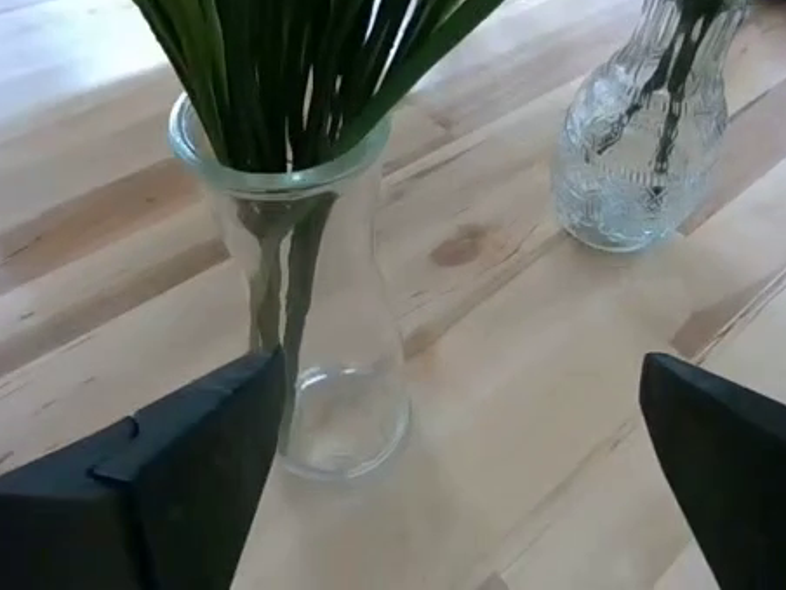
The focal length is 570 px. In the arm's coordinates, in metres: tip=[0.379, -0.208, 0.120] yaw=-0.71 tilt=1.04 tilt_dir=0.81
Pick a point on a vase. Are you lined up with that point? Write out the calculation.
Vase: pixel (644, 129)
Where the gripper would land if lowered straight down: (419, 543)
Error right in the image ~ 0.089 m
Error up in the image ~ 0.148 m
Image right, in the arm's axes = (cos(yaw), sin(yaw)) = (cos(-0.71), sin(-0.71)) = (0.758, -0.652)
Image up, in the arm's axes = (-sin(yaw), cos(yaw)) = (0.652, 0.758)
Move = error right * image right + error up * image up = 0.089 * (0.758, -0.652) + 0.148 * (0.652, 0.758) = (0.164, 0.054) m
Goal = tip + move = (0.379, -0.208) + (0.164, 0.054) = (0.543, -0.154) m
Length of the move = sqrt(0.164**2 + 0.054**2) = 0.173 m
Lined up (within 0.02 m)? 0.173 >= 0.02, so no
